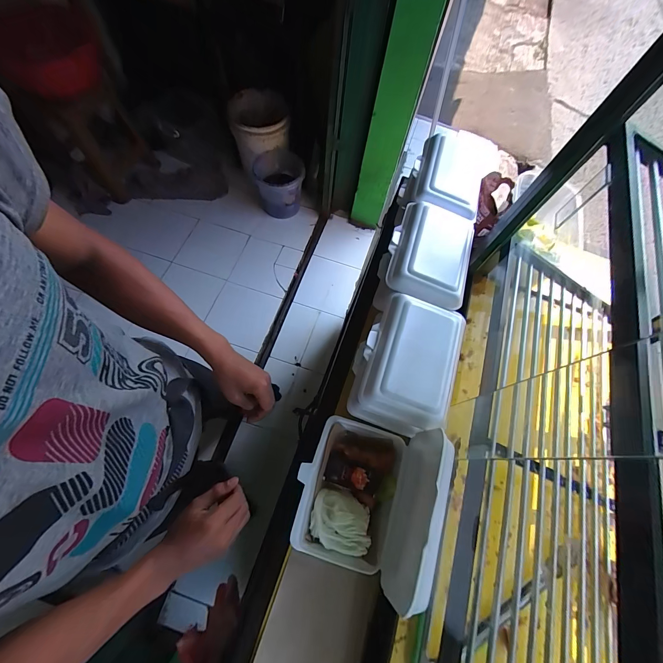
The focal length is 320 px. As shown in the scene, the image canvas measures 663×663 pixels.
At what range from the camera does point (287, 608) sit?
17.77 inches

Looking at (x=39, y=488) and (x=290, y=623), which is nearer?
(x=39, y=488)

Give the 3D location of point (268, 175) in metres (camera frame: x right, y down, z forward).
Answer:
(-0.324, -0.804, 1.629)

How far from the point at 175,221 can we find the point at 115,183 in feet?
0.944

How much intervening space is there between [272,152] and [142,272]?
136.4cm

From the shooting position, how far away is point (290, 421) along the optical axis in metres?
1.281

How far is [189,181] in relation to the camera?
163.5 centimetres

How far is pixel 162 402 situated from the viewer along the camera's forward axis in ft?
1.219

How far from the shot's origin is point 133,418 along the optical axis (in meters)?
0.311

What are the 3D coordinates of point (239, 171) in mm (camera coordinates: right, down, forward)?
(-449, -779, 1537)

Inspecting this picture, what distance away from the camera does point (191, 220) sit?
1.615 metres

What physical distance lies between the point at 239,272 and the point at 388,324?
1.249 metres

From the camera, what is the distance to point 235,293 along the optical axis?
154.7 centimetres

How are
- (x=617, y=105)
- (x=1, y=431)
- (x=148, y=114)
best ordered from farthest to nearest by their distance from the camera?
(x=148, y=114)
(x=617, y=105)
(x=1, y=431)

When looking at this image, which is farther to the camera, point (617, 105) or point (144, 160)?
point (144, 160)

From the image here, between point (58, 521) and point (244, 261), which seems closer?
point (58, 521)

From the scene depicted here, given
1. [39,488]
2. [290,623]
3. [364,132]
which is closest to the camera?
[39,488]

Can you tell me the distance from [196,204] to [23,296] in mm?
1645

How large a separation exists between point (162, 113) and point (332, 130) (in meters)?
0.857

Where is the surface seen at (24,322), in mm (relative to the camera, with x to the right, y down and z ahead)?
(-182, -5, 187)

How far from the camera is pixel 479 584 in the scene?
1.147ft

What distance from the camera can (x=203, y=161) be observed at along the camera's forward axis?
1.599 metres

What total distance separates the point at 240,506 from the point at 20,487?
0.294 meters
